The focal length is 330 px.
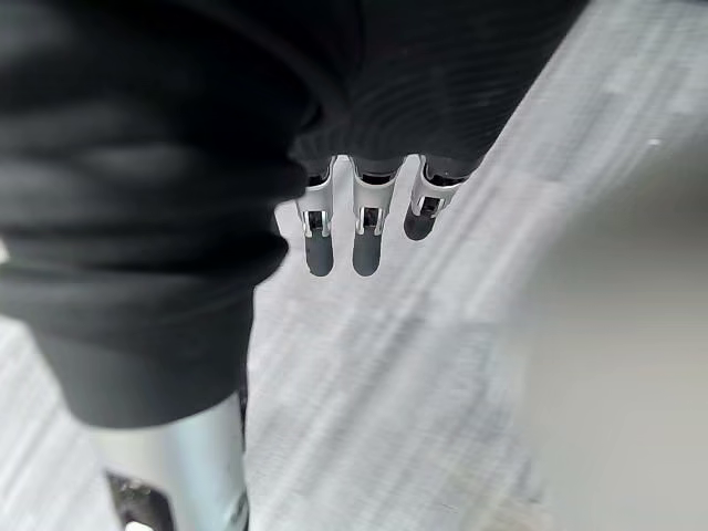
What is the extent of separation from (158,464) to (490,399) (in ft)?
1.810

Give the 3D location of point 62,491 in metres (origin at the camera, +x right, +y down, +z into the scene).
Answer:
(-0.726, 0.554, 0.843)

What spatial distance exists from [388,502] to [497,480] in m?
0.172

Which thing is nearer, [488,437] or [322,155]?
[322,155]

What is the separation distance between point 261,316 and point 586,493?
0.615 m

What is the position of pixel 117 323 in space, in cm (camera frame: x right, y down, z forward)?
(-3.1, 0.6, 4.6)

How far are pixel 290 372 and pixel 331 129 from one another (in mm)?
642

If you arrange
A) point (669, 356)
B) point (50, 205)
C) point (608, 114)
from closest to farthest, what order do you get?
point (50, 205), point (669, 356), point (608, 114)

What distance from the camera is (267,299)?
2.407 ft

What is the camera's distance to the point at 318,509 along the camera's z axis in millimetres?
575

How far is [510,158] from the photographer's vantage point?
600 millimetres

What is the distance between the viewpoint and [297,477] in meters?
0.603

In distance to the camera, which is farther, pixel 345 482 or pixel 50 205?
pixel 345 482

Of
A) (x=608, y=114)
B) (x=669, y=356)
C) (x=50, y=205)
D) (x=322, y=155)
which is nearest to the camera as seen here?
(x=50, y=205)

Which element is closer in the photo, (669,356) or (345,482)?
(669,356)

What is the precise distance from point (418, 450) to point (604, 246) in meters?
0.429

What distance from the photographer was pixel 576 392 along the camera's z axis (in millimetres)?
474

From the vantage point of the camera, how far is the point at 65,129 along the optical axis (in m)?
0.038

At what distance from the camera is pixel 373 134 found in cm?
7.6

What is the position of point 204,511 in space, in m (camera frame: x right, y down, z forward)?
(-0.024, 0.041, 0.057)

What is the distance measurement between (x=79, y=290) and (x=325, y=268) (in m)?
0.128

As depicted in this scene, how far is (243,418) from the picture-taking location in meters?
0.075

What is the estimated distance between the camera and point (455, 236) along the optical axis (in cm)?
60.4
